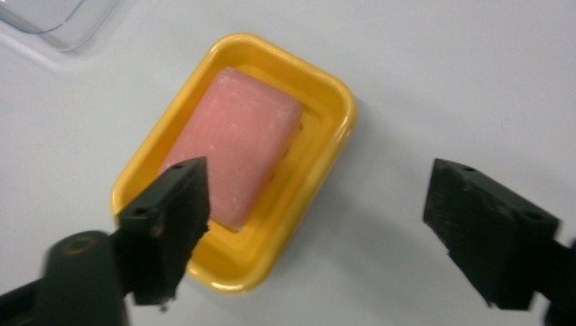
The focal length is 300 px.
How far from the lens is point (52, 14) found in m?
0.216

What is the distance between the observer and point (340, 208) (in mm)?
186

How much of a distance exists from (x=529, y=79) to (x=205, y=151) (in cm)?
22.1

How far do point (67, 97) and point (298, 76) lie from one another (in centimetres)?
16.2

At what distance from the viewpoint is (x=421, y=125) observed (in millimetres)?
196

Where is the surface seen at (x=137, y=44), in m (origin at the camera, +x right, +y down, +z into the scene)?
(-0.107, -0.085, 0.210)

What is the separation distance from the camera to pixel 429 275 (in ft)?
0.583

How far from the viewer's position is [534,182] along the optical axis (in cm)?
18.8

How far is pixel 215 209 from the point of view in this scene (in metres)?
0.146

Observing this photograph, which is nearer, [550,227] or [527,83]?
[550,227]

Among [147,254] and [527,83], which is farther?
[527,83]

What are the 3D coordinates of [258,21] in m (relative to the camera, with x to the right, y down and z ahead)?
(-0.021, -0.103, 0.213)

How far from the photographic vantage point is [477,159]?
0.629 feet

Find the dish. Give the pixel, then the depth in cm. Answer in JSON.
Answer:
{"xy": [326, 102], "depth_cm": 17.5}

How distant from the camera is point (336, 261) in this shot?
18.0 cm

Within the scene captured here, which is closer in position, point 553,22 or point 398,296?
point 398,296

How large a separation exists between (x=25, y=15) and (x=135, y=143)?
0.133m
